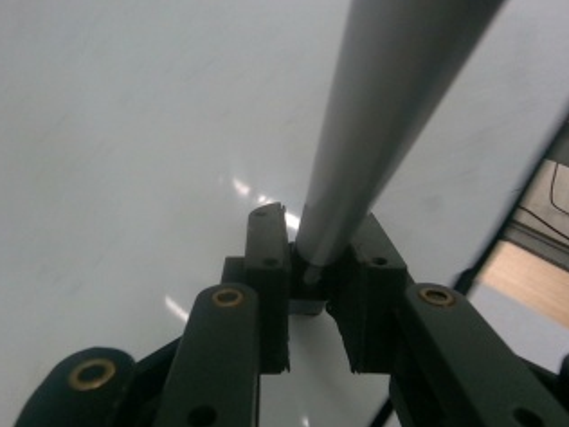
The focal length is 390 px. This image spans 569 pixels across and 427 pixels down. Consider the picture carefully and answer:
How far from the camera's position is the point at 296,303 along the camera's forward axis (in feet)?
0.314

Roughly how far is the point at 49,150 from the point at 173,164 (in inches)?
2.65

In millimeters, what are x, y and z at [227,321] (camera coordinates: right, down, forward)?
(-9, 18, 65)

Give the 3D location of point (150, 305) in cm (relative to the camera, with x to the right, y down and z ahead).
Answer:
(-4.6, 3.1, 13.2)

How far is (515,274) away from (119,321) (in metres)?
0.310

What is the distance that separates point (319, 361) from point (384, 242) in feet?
0.131

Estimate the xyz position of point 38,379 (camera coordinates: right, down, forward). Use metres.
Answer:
(-0.087, 0.059, 0.135)

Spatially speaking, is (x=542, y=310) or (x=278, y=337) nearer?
(x=278, y=337)

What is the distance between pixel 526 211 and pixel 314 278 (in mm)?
1692

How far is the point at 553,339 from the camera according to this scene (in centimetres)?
26.4

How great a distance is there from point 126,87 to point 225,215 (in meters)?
0.082

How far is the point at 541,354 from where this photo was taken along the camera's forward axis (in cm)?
25.3

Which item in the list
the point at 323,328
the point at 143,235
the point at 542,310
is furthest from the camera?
the point at 542,310

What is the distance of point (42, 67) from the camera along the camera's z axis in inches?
7.53

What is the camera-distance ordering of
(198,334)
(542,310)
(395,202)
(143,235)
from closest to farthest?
(198,334) → (395,202) → (143,235) → (542,310)

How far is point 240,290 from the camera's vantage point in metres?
0.073

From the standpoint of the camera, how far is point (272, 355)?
0.257ft

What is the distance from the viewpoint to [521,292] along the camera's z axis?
12.03 inches

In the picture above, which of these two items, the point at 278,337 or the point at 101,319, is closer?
the point at 278,337

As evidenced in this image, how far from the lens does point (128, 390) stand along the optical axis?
2.14 inches

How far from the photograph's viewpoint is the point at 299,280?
0.093 m

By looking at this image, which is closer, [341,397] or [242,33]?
[341,397]

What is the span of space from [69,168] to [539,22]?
7.17 inches
